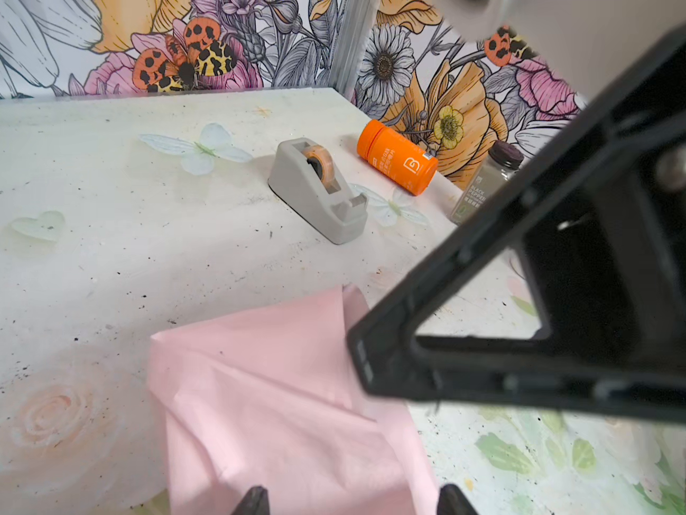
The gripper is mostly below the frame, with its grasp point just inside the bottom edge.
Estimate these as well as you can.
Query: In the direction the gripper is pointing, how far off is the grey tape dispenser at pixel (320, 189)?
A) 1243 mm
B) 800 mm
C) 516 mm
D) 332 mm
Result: D
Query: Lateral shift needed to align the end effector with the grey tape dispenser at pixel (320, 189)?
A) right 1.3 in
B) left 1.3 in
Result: B
